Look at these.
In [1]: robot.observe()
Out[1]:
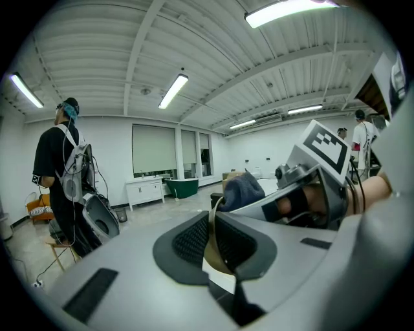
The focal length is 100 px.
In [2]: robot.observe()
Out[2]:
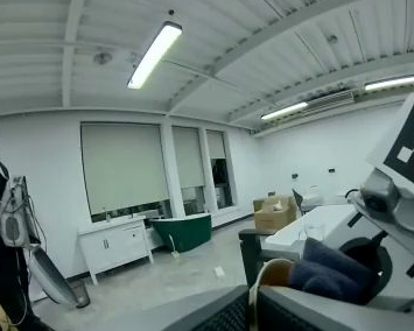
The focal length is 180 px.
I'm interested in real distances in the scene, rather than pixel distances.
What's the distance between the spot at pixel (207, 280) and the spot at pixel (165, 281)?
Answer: 0.56 m
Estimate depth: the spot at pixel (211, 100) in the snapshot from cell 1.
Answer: 2.34 m
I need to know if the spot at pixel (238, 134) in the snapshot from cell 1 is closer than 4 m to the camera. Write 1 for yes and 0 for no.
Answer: 0
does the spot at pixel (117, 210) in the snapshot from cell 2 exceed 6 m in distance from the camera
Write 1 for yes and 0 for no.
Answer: 0
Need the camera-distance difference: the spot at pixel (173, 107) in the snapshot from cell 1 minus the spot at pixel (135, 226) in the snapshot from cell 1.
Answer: 1.35 m
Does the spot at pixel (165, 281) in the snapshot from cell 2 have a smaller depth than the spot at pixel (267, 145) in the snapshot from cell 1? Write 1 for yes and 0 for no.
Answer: 1
